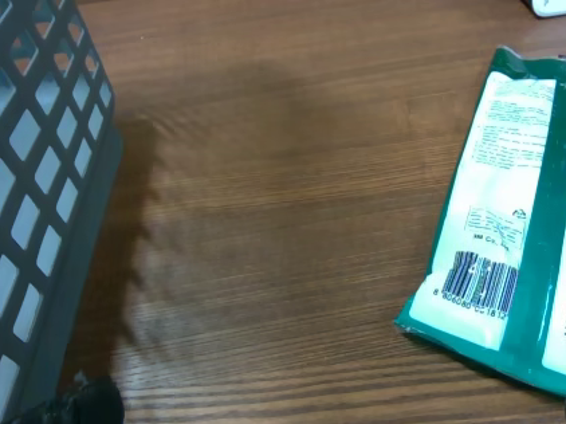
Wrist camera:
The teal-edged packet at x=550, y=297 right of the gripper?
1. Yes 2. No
1
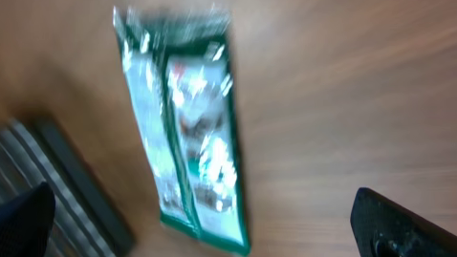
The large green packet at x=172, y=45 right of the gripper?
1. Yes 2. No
2
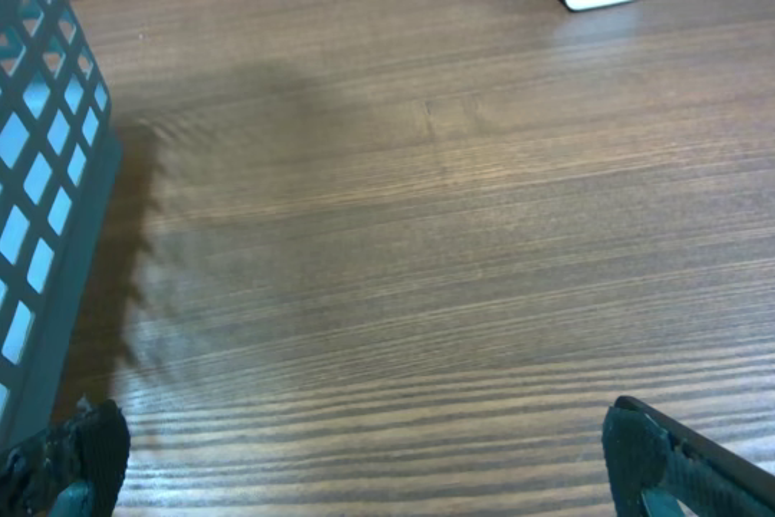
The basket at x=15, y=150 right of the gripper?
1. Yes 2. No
2
